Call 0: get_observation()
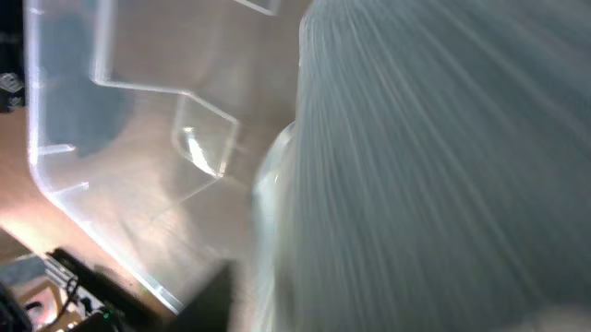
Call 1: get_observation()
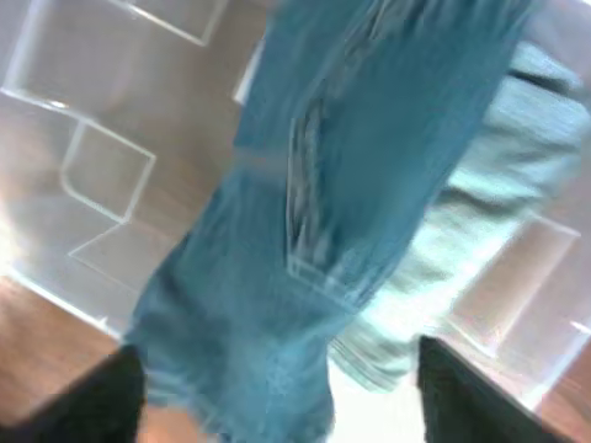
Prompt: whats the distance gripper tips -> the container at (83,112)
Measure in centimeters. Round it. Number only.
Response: 34

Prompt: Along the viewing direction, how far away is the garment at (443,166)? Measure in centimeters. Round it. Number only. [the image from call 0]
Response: 22

